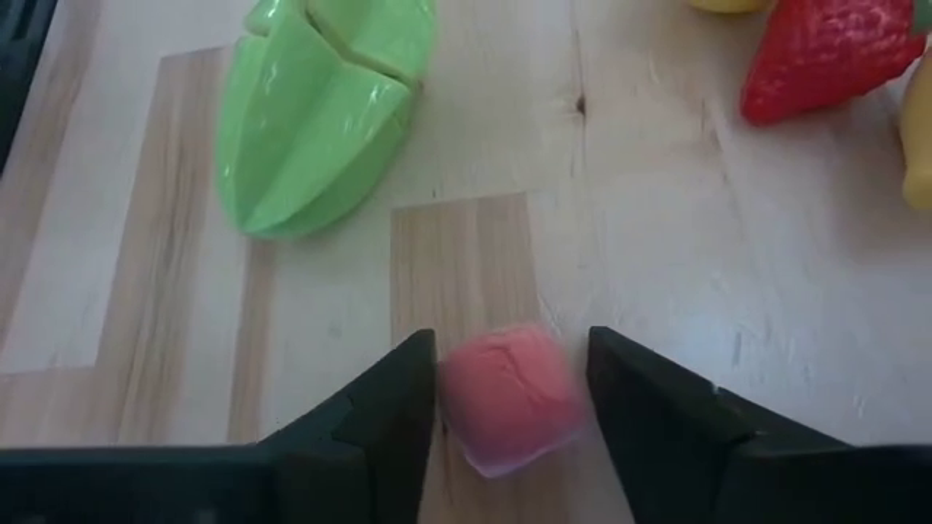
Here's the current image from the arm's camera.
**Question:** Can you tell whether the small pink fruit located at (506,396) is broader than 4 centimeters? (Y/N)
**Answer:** N.

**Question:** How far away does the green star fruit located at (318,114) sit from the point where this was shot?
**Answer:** Approx. 11.1 centimeters.

